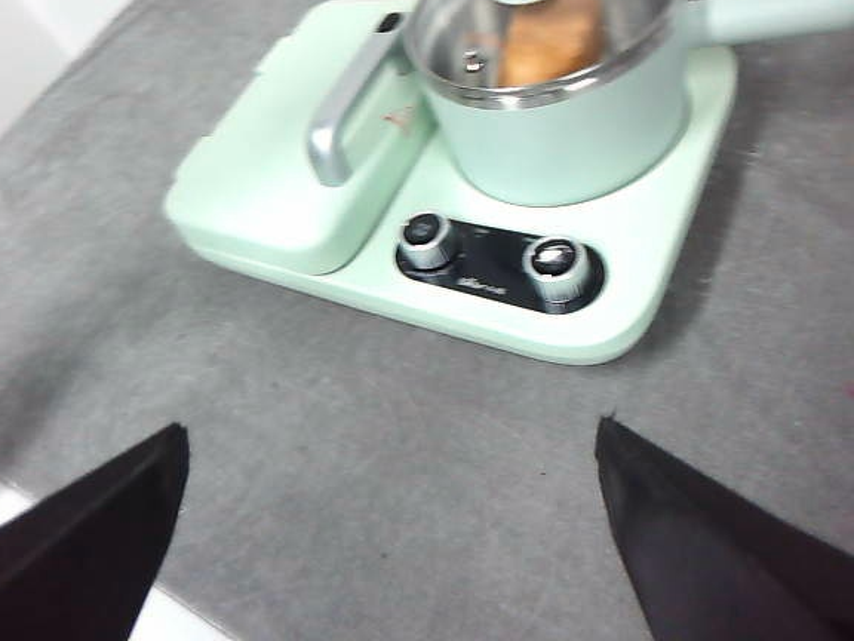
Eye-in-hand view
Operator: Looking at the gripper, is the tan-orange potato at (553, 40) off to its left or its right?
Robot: Right.
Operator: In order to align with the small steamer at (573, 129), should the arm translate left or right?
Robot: Right.
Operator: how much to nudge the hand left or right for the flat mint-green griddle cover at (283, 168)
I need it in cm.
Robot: It comes to 7.5 centimetres left.
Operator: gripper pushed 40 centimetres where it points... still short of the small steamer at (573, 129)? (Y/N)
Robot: N
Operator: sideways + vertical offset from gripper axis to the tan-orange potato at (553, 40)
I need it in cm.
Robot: The alignment correction needed for the tan-orange potato at (553, 40) in the gripper's frame is 8.9 centimetres right and 6.3 centimetres up.
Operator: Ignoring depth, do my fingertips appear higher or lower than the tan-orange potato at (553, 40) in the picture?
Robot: The fingertips are lower in the picture.
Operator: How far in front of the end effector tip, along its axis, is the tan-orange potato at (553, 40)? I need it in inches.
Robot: It's 11.4 inches.
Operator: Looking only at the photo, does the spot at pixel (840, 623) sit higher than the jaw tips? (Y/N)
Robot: N.
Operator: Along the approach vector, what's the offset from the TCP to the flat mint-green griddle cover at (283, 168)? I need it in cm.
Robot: The flat mint-green griddle cover at (283, 168) is 36.1 centimetres ahead.
